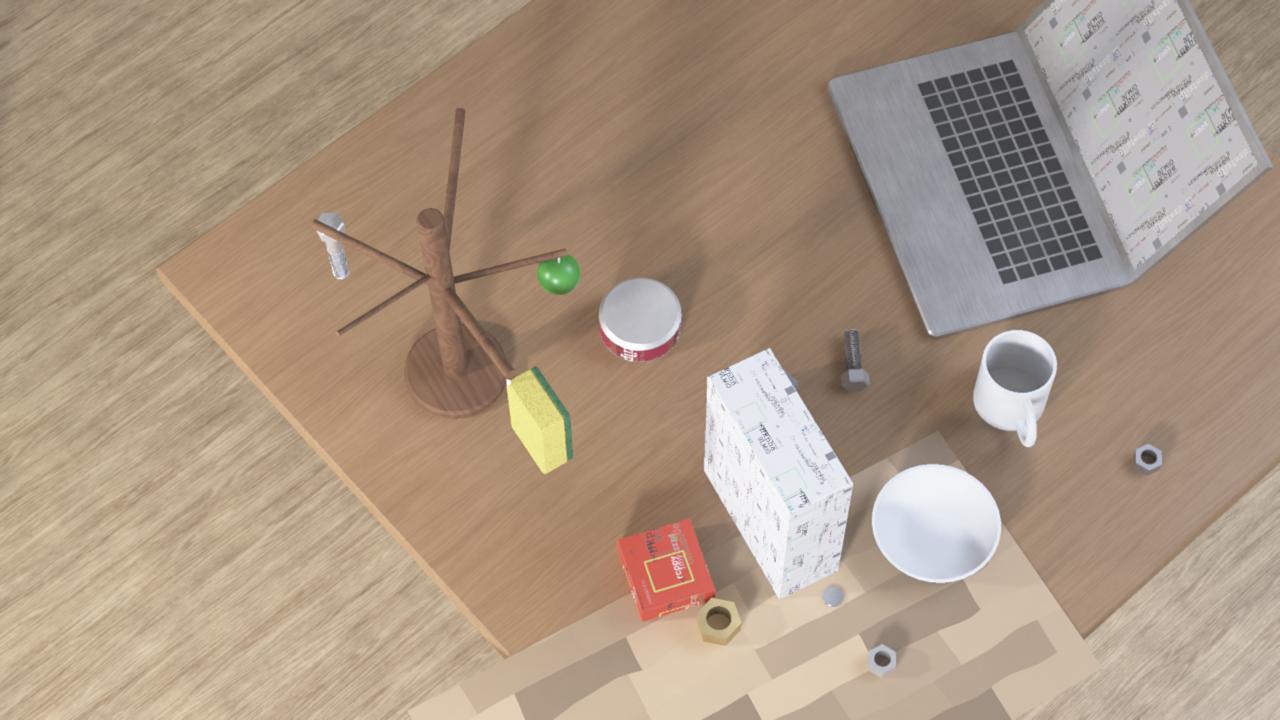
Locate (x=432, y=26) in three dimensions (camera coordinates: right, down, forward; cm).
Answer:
(-31.3, -50.3, 350.4)

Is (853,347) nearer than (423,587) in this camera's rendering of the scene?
Yes

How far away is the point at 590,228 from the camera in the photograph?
2476 mm

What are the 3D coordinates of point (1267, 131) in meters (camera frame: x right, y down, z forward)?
(0.919, -0.335, 3.404)

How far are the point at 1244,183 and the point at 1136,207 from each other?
0.142 metres

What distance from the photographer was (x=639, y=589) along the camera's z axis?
2.254m

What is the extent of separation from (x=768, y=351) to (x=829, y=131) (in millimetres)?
442

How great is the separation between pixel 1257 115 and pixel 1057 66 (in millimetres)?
1005

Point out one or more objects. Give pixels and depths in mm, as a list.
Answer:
- coin [833,596]: 2276 mm
- ball [559,275]: 2242 mm

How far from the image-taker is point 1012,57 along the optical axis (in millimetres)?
2559

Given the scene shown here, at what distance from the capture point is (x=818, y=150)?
2.519m

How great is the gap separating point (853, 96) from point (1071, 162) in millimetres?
246

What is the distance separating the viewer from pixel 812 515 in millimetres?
2125

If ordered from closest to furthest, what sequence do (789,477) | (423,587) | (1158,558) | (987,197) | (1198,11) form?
(789,477)
(1158,558)
(987,197)
(423,587)
(1198,11)

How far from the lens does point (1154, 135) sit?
240.6 cm

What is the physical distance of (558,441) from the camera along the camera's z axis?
217.8 cm

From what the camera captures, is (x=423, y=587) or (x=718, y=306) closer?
(x=718, y=306)

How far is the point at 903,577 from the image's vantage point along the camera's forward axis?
228.7cm
